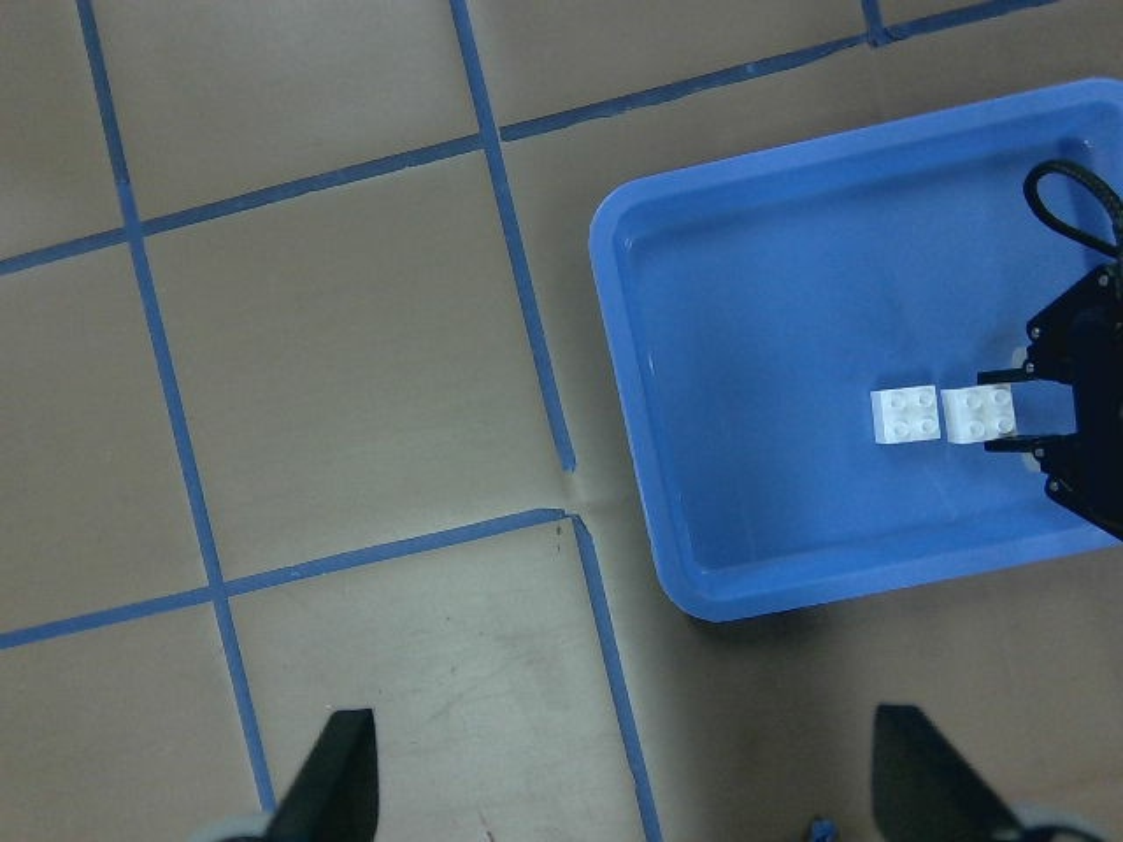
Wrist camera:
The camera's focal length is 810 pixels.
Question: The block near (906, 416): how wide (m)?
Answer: 0.036 m

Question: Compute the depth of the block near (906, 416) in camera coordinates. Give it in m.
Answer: 0.480 m

